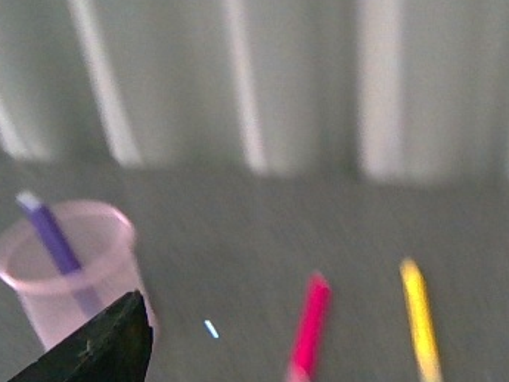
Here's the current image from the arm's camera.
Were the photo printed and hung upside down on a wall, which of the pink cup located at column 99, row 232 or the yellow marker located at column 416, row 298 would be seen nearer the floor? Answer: the pink cup
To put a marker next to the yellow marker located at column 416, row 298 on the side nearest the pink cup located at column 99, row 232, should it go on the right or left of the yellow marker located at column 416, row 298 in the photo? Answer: left
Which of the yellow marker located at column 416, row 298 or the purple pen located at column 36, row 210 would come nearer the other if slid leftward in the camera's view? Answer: the yellow marker
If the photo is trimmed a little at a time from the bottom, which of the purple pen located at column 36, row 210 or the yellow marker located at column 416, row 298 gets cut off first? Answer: the yellow marker
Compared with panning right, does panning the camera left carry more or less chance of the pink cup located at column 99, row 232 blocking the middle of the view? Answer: more
